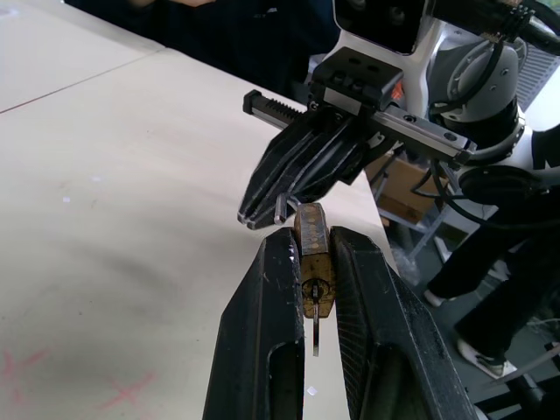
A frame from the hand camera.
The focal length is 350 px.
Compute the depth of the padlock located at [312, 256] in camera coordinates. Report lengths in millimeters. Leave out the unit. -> 86
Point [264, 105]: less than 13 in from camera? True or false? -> true
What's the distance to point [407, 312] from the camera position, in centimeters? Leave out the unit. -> 6.4
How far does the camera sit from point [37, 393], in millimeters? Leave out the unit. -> 143
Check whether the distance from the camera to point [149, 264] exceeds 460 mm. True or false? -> false
